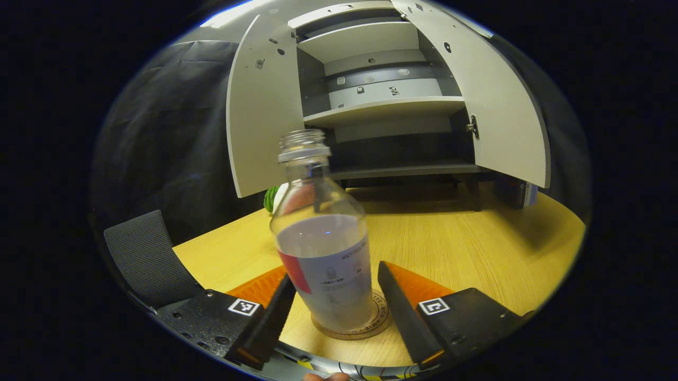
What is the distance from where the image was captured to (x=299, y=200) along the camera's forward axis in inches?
3.75

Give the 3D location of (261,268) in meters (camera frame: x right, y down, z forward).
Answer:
(-0.142, 0.156, 0.261)

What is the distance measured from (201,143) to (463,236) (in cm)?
91.5

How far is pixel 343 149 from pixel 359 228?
0.538m

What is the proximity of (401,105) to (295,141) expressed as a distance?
1.139 ft

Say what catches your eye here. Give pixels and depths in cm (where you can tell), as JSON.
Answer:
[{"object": "wooden table", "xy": [466, 254], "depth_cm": 18.8}, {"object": "round coaster", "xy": [354, 328]}]

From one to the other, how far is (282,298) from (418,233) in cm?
27.4

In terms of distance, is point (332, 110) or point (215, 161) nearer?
point (332, 110)

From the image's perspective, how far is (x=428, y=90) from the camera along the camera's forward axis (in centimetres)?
44.7

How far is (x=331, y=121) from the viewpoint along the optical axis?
458mm

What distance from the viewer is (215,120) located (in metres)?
0.552

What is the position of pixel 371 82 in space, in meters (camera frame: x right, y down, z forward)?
(0.129, -0.503, 0.530)

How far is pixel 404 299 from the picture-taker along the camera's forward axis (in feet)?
0.253

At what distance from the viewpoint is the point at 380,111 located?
1.241 ft

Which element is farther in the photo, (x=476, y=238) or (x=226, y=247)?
(x=226, y=247)

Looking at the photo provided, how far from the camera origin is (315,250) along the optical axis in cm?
8.6

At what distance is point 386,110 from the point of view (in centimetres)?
37.1

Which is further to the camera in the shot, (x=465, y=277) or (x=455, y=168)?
(x=455, y=168)
